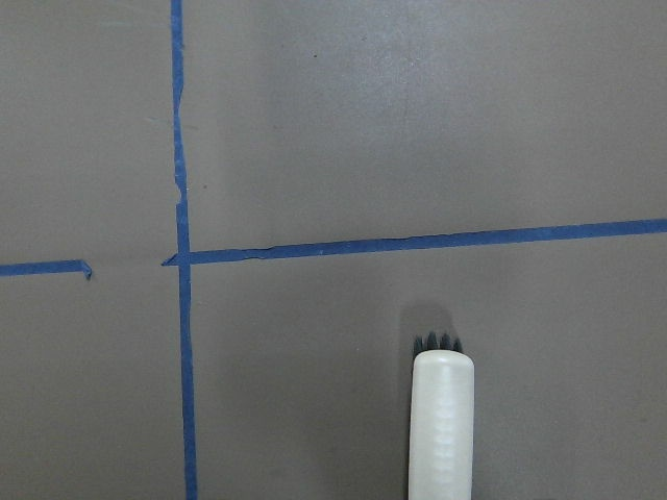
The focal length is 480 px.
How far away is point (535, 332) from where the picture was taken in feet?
1.174

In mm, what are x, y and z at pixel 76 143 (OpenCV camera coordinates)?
(-219, -89, 408)

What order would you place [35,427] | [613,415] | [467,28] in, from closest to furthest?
1. [613,415]
2. [467,28]
3. [35,427]

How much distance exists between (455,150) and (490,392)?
185mm

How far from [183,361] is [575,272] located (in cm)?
31.0

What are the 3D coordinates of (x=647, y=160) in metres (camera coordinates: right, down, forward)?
(0.231, -0.065, 0.354)

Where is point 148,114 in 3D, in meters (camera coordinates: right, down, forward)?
(-0.155, -0.112, 0.402)

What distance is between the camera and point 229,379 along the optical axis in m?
0.383

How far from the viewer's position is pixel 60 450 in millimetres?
396

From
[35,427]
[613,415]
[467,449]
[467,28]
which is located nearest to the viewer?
[467,449]

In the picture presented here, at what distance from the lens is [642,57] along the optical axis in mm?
358

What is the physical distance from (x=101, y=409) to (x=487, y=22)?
17.19 inches

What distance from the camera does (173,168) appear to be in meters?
0.397

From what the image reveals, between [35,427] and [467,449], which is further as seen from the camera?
[35,427]

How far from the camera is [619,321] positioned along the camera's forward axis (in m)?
0.351

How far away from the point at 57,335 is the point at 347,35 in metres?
0.343

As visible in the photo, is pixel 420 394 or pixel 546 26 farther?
pixel 546 26

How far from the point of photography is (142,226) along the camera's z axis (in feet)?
1.304

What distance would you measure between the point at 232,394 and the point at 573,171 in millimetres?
313

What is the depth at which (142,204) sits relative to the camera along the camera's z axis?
39.8cm

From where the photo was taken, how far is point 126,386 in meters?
0.392

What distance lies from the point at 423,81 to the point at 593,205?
15.8cm

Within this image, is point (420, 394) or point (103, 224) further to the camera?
point (103, 224)
